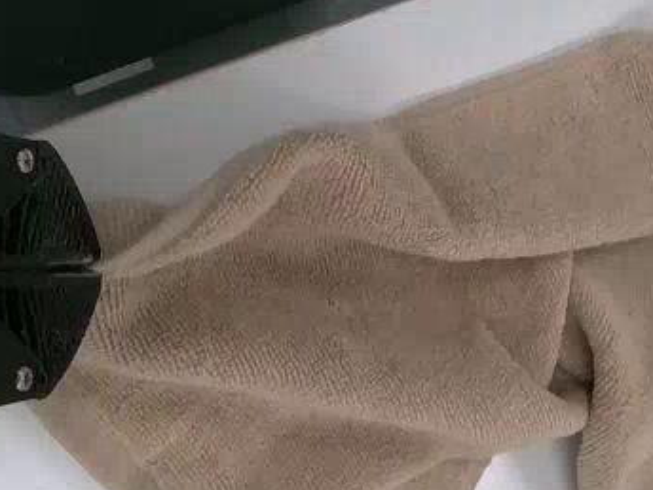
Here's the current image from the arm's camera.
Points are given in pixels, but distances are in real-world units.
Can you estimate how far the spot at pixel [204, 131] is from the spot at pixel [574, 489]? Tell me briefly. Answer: ~27.0 cm
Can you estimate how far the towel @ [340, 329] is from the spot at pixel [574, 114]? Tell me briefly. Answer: ~14.8 cm
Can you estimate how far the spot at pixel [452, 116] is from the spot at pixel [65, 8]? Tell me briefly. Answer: ~49.1 cm
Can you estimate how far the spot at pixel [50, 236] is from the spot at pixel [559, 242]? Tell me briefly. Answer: ~21.8 cm
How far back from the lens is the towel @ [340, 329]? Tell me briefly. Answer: 28.8 cm, roughly.
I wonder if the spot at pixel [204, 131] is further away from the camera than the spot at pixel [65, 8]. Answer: no
